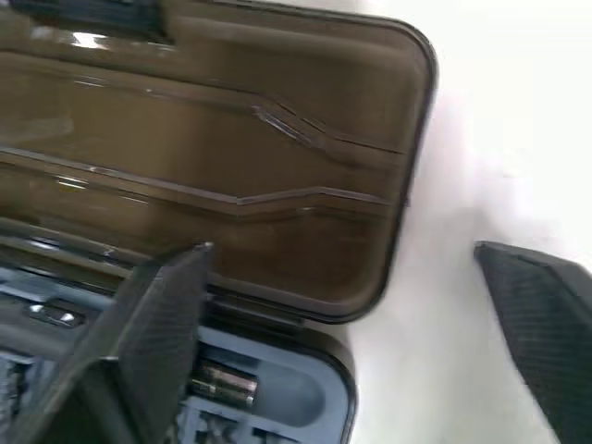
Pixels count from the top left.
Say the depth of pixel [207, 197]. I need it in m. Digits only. 0.110
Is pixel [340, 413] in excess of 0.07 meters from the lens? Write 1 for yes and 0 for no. 1
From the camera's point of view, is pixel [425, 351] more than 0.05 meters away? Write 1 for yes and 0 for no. 1
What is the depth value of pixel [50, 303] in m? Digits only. 0.108
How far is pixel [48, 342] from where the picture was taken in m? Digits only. 0.106
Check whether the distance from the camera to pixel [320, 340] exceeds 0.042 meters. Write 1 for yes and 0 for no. 1
